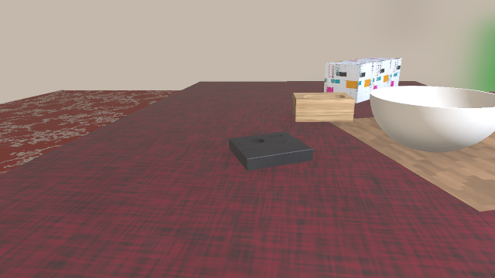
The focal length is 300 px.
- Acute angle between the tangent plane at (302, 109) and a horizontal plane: 90°
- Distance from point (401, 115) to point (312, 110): 20 cm
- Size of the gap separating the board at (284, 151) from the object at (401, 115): 11 cm
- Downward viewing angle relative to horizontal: 19°
